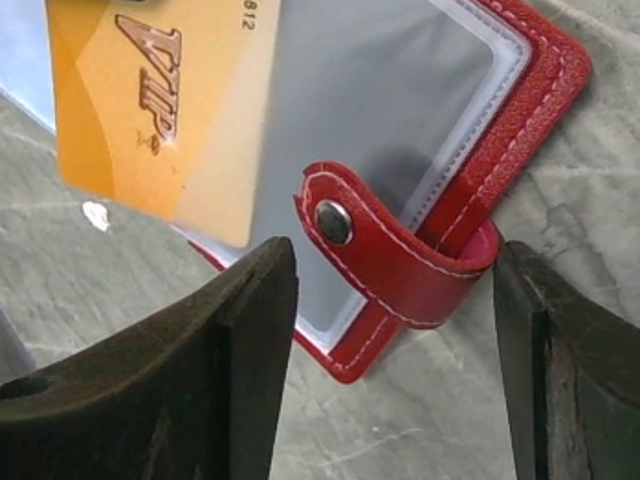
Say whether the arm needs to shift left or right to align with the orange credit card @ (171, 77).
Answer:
My answer: left.
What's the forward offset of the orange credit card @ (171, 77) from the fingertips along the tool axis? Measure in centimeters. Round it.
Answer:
3 cm ahead.
